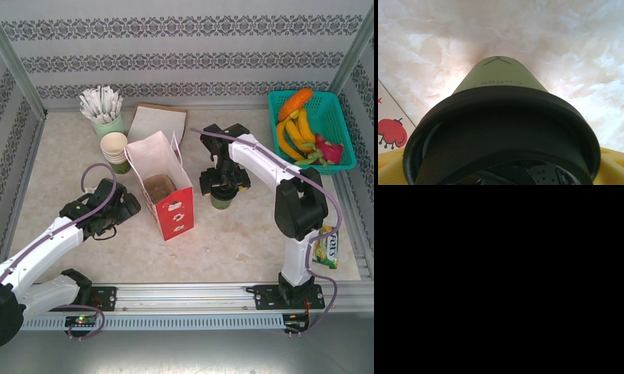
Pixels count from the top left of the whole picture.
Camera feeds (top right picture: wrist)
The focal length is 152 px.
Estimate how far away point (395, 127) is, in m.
0.164
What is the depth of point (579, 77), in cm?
16.6
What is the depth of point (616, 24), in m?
0.141
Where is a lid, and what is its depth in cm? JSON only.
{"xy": [501, 131], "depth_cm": 5.2}
